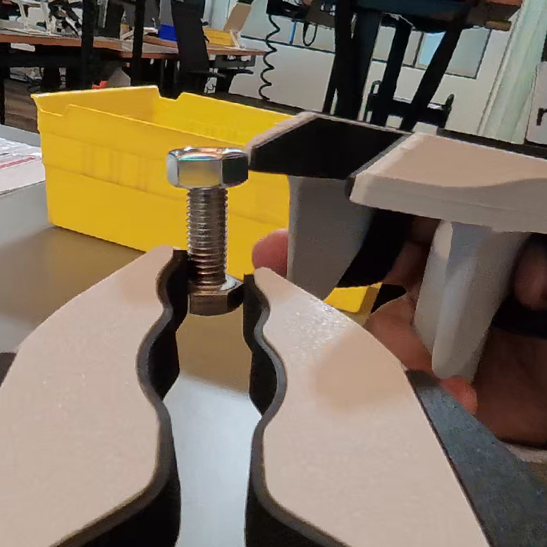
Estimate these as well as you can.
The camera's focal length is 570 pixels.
Point x=384, y=204 has a depth from the camera of 0.120 meters.
Point x=373, y=254 appears at a camera distance of 0.199 meters.
Seen from the camera, of point x=74, y=17 and point x=228, y=41 the further one is point x=228, y=41.
Point x=39, y=349 sits 0.093 meters from the camera.
